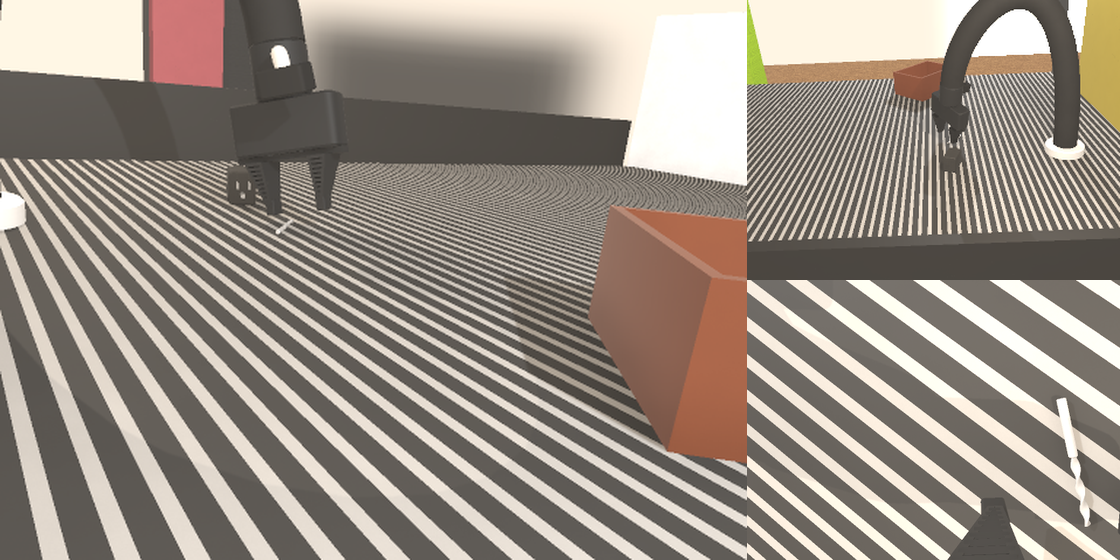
Input: When you look at this photo, can you tell me which of the two, the surface at (1013,355) or the surface at (760,284), is positioned farther away from the camera that took it? Answer in a sentence.
Output: Between the surface at (1013,355) and the surface at (760,284), the one lying at greater depth is the surface at (760,284).
Input: For this photo, is the surface at (1027,333) or the surface at (894,467) closer to the camera? Answer in a sentence.
Output: Of the surface at (1027,333) and the surface at (894,467), the one in front from the camera's view is the surface at (1027,333).
Input: What's the camera's distance to the surface at (750,483) in inches? Answer in a sentence.
Output: From the viewpoint of this photo, the surface at (750,483) is 7 in away.
Input: What's the straight distance from the surface at (1003,425) over to the surface at (934,287) in inches? Answer in a sentence.
Output: Measured in 3D, the distance from the surface at (1003,425) to the surface at (934,287) is 3 in.
Input: Looking at this photo, what's the depth of the surface at (1003,425) in inches? Answer in a sentence.
Output: Judging by eye, the surface at (1003,425) is 5 in from the camera.
Input: dist the surface at (1027,333) to the surface at (760,284) in inches? Answer in a sentence.
Output: The surface at (1027,333) and the surface at (760,284) are 5 in apart.
Input: What is the depth value of the surface at (934,287) in inches? Answer in a sentence.
Output: Relative to the camera, the surface at (934,287) sits at a depth of 5 in.
Input: How far are the surface at (894,467) and the surface at (750,483) from each other in inches? Answer in a sentence.
Output: The direct distance between the surface at (894,467) and the surface at (750,483) works out to 4 in.
